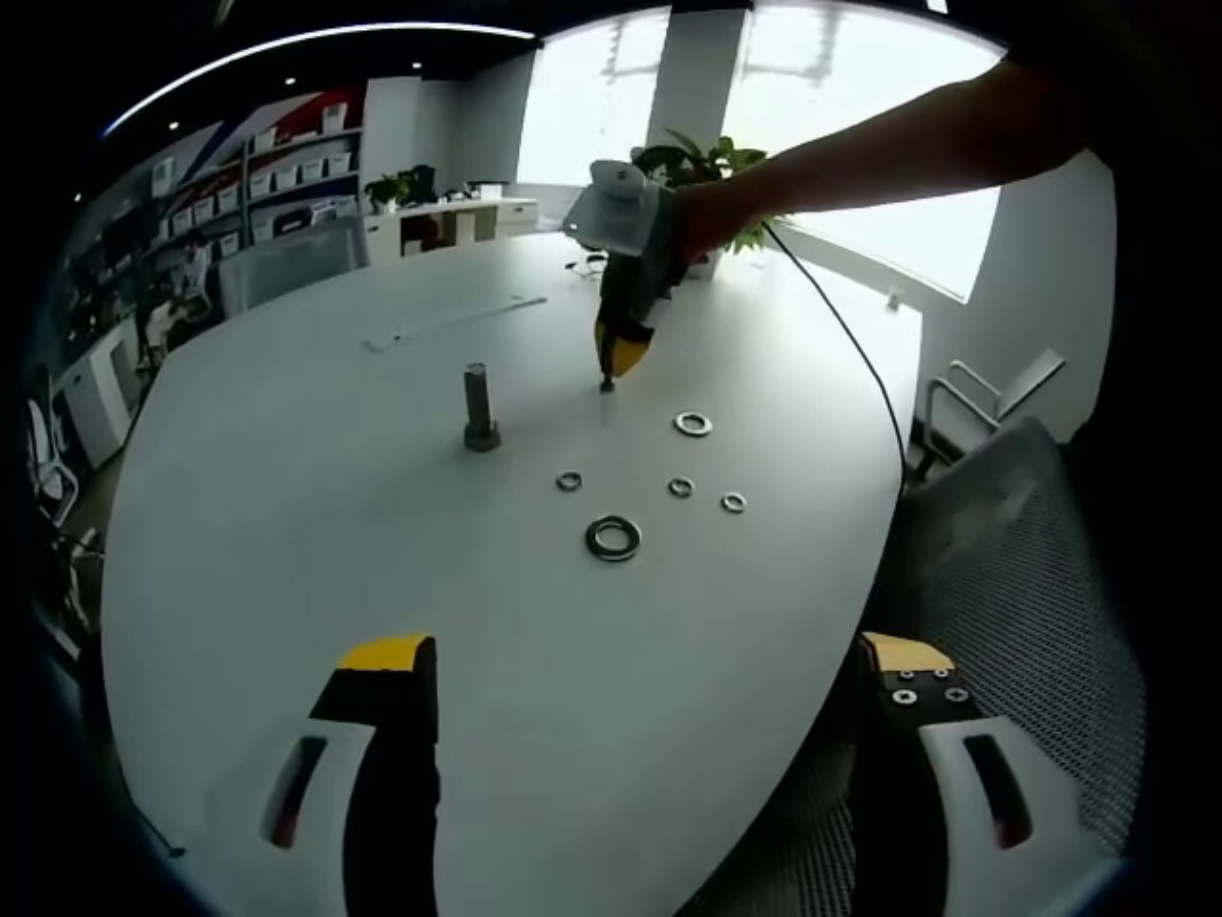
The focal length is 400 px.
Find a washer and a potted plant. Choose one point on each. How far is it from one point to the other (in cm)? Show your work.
Washer: pixel (608, 524), depth ≈ 26.7 cm
Potted plant: pixel (676, 163), depth ≈ 71.7 cm
Difference in the image plane ≈ 73.0 cm
Depth difference = 71.7 - 26.7 = 45.0 cm
Total distance = √(difference in the image plane² + depth difference²) = √(73.0² + 45.0²) = 85.8 cm
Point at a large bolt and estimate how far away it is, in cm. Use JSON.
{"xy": [482, 434], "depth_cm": 30.4}
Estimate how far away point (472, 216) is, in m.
2.854
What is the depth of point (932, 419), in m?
1.131
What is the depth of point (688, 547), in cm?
26.3
